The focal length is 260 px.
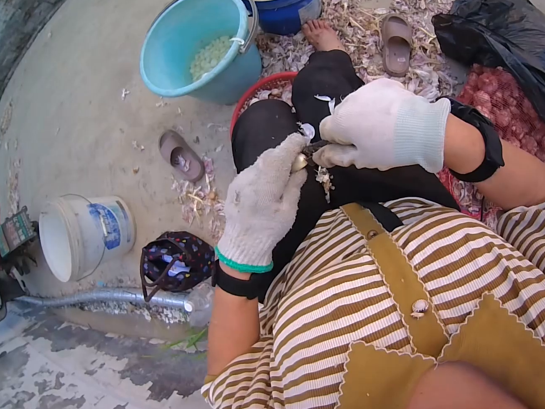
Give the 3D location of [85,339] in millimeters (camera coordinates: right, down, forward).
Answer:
(-1027, 699, 957)

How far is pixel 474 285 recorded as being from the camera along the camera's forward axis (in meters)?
0.136

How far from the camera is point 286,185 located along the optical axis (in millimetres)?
268

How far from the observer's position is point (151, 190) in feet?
3.068

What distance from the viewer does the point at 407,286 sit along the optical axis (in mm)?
169

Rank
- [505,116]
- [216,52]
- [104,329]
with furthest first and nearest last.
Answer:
1. [104,329]
2. [216,52]
3. [505,116]

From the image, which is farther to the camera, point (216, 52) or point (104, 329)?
point (104, 329)

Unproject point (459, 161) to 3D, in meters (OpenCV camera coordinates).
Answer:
(0.151, -0.036, 0.167)

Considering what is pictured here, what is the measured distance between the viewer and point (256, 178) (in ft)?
0.838

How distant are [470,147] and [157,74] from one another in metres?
0.742

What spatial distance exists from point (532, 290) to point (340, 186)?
318 millimetres

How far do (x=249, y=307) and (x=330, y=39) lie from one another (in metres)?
0.735

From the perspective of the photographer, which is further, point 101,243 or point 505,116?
point 101,243

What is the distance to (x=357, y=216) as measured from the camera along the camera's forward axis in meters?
0.322

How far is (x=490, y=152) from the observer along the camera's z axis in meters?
0.151

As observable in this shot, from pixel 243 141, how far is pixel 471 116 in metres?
0.339

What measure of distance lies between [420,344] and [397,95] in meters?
0.197

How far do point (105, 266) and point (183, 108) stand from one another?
823mm

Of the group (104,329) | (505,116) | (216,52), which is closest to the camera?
(505,116)

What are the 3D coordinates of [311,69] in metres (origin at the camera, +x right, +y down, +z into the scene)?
(0.060, -0.223, 0.379)

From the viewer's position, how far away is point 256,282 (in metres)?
0.293

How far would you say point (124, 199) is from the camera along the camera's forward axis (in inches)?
38.46
